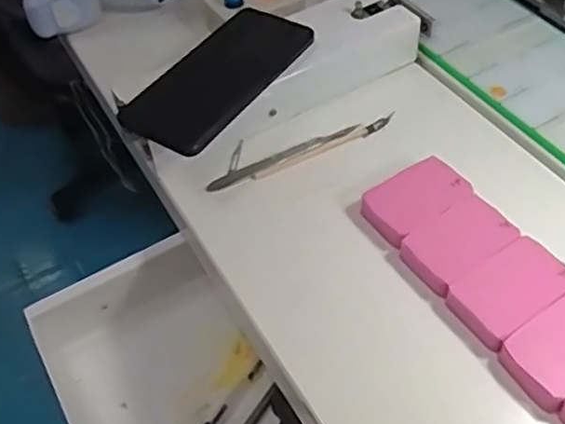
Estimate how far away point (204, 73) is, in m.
0.514
